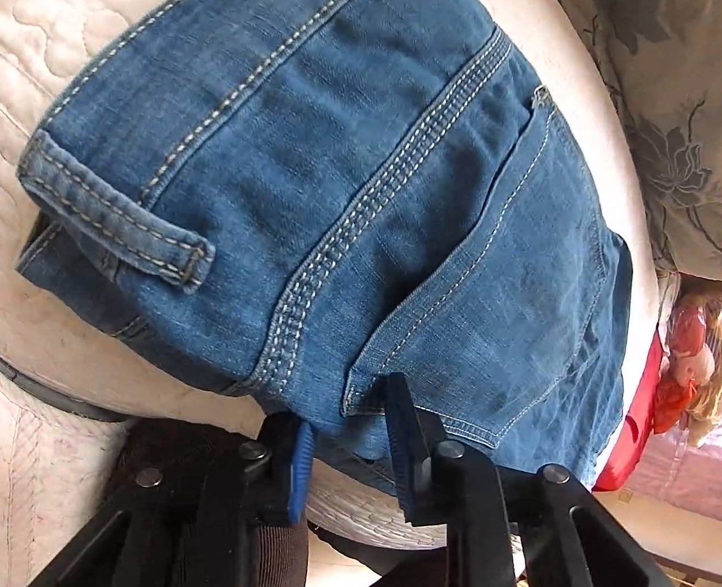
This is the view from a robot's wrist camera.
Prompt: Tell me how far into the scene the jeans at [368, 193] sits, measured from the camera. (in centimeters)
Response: Around 9.3 cm.

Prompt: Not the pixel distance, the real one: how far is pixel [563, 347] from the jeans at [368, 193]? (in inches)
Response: 6.2 in or so.

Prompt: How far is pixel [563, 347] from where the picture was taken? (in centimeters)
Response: It's 17.8 cm away.

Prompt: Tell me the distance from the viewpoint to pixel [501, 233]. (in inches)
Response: Estimated at 4.8 in.

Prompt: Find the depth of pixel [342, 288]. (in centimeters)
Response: I'd say 9.6 cm.

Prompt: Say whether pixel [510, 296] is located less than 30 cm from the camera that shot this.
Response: Yes.

